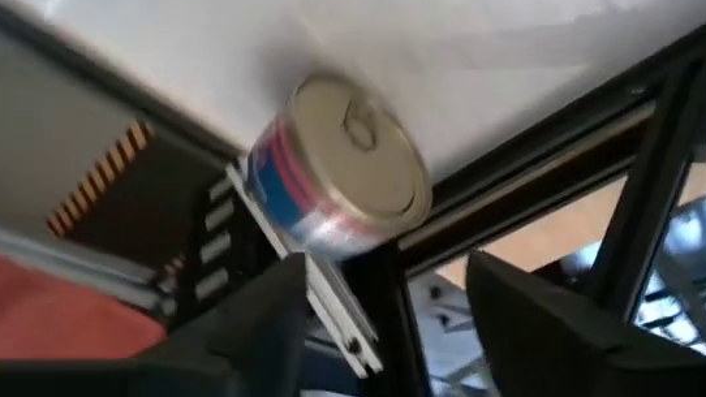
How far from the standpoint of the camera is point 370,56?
0.21 meters

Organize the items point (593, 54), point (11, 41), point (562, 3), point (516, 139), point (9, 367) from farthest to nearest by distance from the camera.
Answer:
1. point (516, 139)
2. point (593, 54)
3. point (562, 3)
4. point (11, 41)
5. point (9, 367)

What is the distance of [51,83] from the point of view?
0.20 m

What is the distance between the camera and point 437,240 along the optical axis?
1.122ft

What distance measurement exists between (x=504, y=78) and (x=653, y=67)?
8.3 cm

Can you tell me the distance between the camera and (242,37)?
0.19 meters

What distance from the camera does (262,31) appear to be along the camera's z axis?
19.4 cm

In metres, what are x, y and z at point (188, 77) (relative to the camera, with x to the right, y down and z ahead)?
(-0.082, -0.060, 0.206)

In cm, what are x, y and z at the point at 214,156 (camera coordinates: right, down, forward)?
(-8.2, -2.5, 24.5)

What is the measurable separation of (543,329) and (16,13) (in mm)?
221

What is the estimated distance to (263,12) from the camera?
0.613 feet

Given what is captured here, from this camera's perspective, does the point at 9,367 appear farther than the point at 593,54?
No

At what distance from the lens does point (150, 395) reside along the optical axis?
39 mm

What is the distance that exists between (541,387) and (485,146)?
221mm

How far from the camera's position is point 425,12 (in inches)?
7.84

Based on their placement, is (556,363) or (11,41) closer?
(556,363)

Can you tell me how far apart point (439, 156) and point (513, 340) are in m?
0.20
